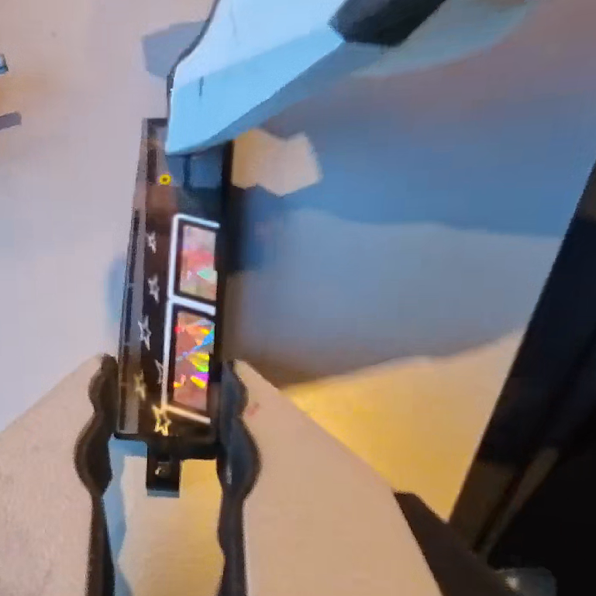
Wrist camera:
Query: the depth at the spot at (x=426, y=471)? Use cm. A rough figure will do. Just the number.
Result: 15
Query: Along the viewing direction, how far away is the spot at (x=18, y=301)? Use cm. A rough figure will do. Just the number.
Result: 16
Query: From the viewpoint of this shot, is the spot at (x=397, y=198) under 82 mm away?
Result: no
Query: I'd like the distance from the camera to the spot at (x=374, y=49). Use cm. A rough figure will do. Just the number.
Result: 12
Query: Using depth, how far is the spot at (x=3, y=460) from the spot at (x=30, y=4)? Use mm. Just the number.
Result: 159
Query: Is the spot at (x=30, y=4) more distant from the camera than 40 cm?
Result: no
